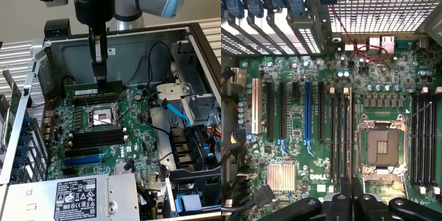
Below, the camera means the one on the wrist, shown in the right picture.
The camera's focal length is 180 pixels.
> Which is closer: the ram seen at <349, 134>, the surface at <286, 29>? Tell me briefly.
Should be the surface at <286, 29>.
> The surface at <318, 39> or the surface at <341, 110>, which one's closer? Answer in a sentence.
It's the surface at <318, 39>.
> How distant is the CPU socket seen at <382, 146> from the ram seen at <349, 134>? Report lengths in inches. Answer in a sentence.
The distance is about 2.2 in.
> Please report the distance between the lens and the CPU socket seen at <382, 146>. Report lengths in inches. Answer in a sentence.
It's about 11.2 in away.
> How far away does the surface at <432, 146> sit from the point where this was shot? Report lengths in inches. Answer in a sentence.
That's 10.8 in.
